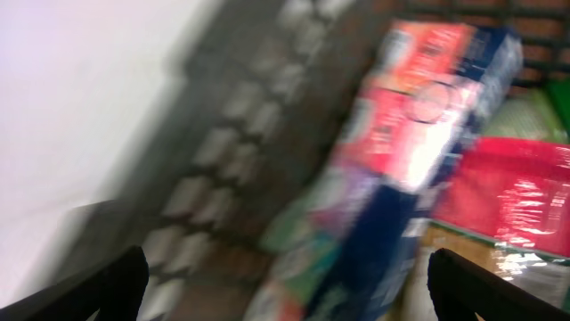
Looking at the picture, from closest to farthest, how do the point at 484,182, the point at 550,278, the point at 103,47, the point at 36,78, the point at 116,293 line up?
the point at 116,293, the point at 550,278, the point at 484,182, the point at 36,78, the point at 103,47

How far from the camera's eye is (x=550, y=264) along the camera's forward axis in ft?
0.574

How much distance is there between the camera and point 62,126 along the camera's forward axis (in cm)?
25.3

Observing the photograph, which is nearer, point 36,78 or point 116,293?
point 116,293

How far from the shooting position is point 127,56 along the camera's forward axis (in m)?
0.266

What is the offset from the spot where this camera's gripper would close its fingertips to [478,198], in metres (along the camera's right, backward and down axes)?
(0.136, -0.106, -0.007)

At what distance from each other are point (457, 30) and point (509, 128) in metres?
0.082

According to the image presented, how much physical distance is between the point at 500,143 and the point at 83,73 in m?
0.339

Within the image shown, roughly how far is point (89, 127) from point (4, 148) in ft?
0.198

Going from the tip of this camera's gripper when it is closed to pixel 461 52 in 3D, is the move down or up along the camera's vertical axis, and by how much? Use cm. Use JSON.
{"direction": "up", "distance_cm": 10.4}

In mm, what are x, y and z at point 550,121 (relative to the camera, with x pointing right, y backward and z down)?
(182, -197, -27)

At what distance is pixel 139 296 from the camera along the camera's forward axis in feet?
0.304

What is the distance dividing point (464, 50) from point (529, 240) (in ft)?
0.420

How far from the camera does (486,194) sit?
7.87 inches

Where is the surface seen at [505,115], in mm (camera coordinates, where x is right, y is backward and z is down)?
(163, -214, -34)

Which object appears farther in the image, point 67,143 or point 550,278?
point 67,143

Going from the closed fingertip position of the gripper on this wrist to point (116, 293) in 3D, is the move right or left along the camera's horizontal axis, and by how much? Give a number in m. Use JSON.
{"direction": "left", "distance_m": 0.048}

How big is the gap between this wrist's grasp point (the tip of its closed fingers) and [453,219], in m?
0.163

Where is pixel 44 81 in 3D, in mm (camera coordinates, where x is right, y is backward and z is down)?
(-199, -234, -65)

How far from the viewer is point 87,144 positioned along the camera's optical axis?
0.268 metres

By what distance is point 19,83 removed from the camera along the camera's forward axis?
8.82 inches

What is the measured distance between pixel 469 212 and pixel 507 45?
0.110 meters

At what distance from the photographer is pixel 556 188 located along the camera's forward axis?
0.184 m

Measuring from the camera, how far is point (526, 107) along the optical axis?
0.209m

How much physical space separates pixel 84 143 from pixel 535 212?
36.2 centimetres

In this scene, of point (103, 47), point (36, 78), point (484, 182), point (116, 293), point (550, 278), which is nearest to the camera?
point (116, 293)
